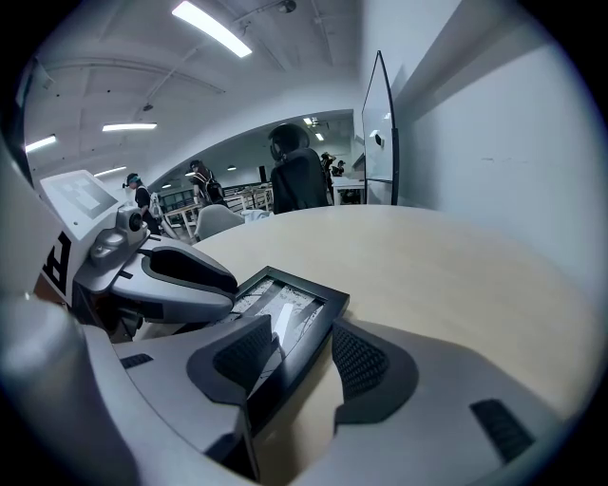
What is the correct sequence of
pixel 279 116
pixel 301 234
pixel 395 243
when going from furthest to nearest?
pixel 279 116
pixel 301 234
pixel 395 243

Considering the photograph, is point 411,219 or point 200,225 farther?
point 200,225

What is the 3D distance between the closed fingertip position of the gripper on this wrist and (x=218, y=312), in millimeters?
66

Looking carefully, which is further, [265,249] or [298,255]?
[265,249]

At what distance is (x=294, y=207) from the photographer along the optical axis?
107.8 cm

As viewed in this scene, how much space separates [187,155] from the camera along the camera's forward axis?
297.8 centimetres

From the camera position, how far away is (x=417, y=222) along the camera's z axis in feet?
1.151

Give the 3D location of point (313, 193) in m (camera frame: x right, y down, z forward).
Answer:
(0.060, -0.260, 0.675)

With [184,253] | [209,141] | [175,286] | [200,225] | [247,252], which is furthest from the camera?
[209,141]

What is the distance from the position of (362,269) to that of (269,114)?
11.186 feet

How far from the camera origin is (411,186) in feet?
3.241

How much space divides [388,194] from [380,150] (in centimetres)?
93.9

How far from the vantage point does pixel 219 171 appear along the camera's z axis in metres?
3.898

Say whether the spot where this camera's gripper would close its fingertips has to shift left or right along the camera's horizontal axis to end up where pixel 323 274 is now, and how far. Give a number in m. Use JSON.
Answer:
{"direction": "right", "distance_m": 0.039}

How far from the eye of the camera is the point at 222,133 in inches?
101.04

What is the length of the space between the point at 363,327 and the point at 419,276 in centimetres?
16.1

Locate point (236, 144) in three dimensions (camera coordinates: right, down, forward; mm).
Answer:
(-1866, -2889, 3364)

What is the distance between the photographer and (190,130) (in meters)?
2.571

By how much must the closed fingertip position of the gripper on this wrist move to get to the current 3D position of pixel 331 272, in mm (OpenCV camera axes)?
(51, -13, 103)

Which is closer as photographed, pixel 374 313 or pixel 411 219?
pixel 374 313

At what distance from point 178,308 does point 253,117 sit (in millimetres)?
3620

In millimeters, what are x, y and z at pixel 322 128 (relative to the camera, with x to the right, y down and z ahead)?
(646, -3646, 3679)

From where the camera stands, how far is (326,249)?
280mm

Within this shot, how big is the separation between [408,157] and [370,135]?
429mm

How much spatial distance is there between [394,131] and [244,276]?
995 millimetres

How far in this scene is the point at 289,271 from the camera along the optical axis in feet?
0.737

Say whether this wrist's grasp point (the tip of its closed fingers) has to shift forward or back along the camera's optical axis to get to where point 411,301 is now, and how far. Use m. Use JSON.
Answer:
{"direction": "forward", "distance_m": 0.029}
